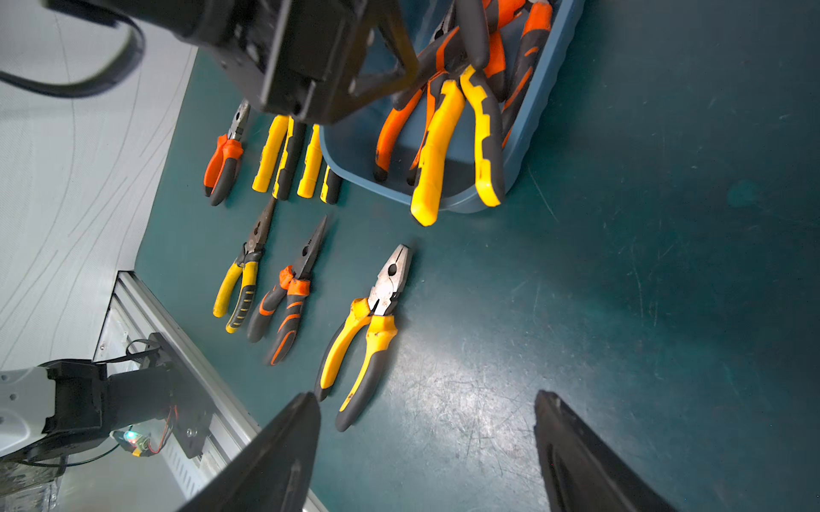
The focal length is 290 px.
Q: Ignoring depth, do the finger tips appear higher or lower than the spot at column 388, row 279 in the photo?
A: lower
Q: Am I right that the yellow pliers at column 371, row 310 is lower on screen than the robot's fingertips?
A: no
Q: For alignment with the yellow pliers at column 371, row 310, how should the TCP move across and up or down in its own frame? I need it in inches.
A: left: 1.7 in, down: 2.7 in
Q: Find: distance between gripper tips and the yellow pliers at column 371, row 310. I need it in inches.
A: 6.4 in
